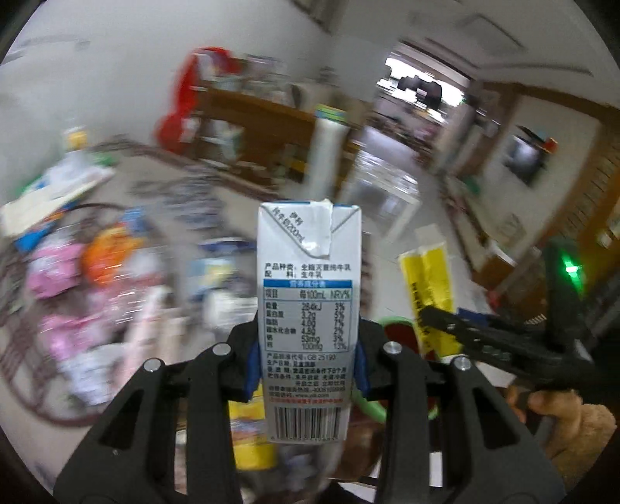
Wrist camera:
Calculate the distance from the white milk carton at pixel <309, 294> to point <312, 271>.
Roughly 9 mm.
